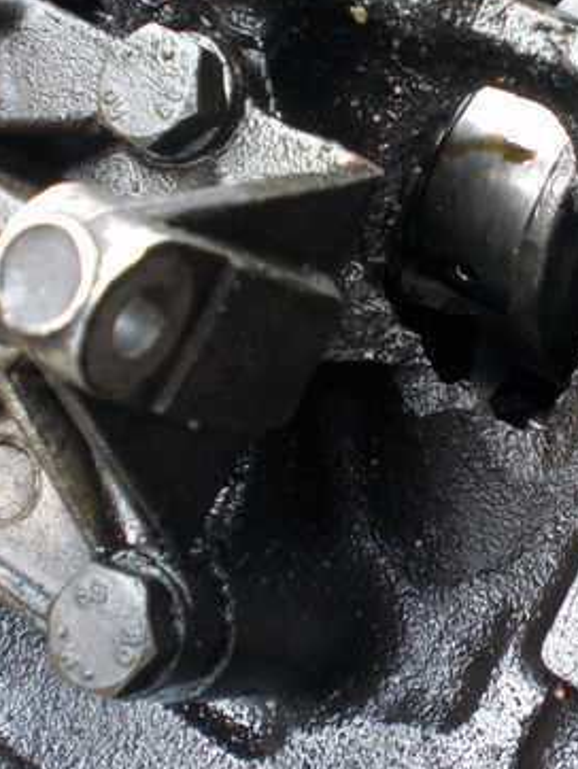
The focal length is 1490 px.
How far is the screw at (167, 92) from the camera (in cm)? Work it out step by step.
Endpoints: (97, 92), (238, 92)
Physical span ~ 2.2 cm
Apparent span = 238 - 97 = 141 px
Depth = focal length * physical span / apparent span = 1490 * 2.2 / 141 = 23.2 cm
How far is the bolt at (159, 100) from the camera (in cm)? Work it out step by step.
Endpoints: (97, 92), (239, 92)
Physical span ~ 2.2 cm
Apparent span = 239 - 97 = 142 px
Depth = focal length * physical span / apparent span = 1490 * 2.2 / 142 = 23.1 cm
